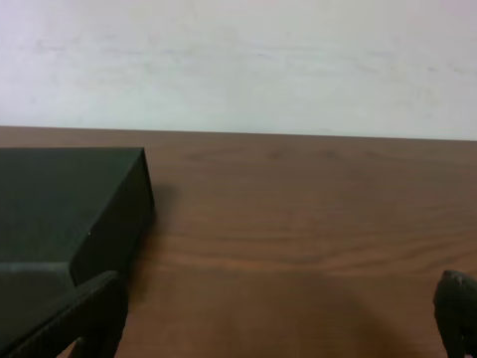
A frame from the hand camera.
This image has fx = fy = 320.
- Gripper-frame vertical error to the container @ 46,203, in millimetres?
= down: 62
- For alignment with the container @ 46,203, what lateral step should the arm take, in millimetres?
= left: 198
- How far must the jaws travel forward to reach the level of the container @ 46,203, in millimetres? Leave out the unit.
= 166
